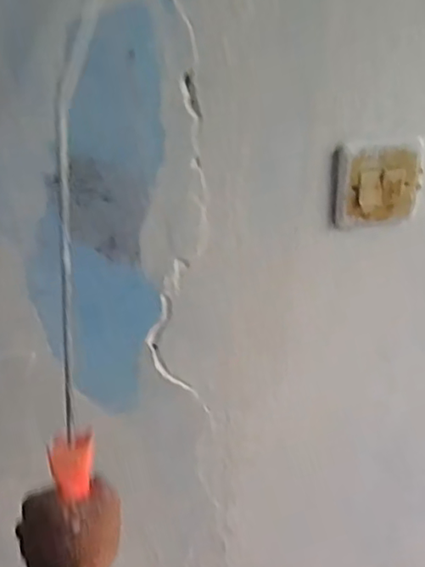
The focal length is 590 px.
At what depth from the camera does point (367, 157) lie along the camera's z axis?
525 mm

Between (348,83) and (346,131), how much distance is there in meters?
0.041

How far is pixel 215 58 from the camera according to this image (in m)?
0.479

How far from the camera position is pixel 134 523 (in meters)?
0.748

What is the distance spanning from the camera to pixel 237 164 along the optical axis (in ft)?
1.719

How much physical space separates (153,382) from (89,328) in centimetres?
9.3

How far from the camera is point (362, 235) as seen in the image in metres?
0.568

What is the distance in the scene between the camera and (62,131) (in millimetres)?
426

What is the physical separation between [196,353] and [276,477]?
9.20 inches

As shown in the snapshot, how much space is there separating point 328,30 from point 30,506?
456 millimetres

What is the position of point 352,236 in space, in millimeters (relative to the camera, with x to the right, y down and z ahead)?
(138, -45, 569)

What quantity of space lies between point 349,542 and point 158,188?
24.05 inches

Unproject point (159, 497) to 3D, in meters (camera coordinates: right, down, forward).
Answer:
(-0.063, 0.265, 0.733)

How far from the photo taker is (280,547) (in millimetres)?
822

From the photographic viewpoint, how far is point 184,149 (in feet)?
1.688

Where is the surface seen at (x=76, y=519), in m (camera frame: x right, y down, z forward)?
(-0.102, 0.182, 0.464)

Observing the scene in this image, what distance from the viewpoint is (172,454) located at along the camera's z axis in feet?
2.254
